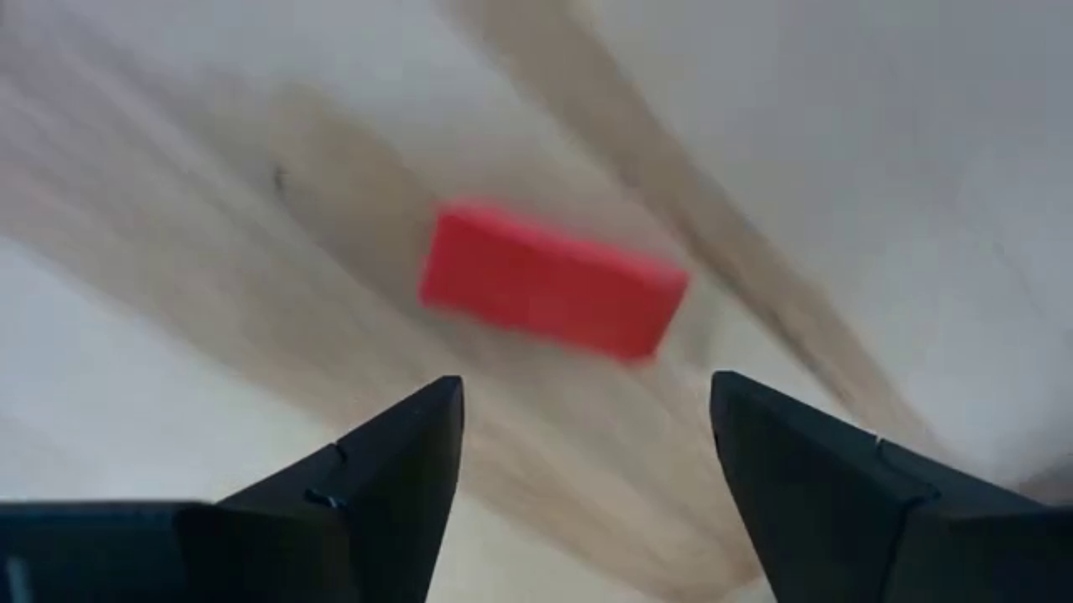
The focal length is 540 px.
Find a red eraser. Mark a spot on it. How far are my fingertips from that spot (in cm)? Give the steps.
Where the fingertips would meet: pixel (590, 401), depth ≈ 11.0 cm
Red eraser: pixel (555, 282), depth ≈ 10.5 cm
Forward = object depth - fingertip depth = 10.5 - 11.0 = -0.5 cm
Right of the fingertips ≈ -0.7 cm
Down from the fingertips ≈ -2.4 cm
Total distance = √(forward² + right² + down²) = √((-0.5)² + (-0.7)² + (-2.4)²) = 2.5 cm
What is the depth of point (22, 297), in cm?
11.2
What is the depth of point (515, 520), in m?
0.141
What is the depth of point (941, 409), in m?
0.122
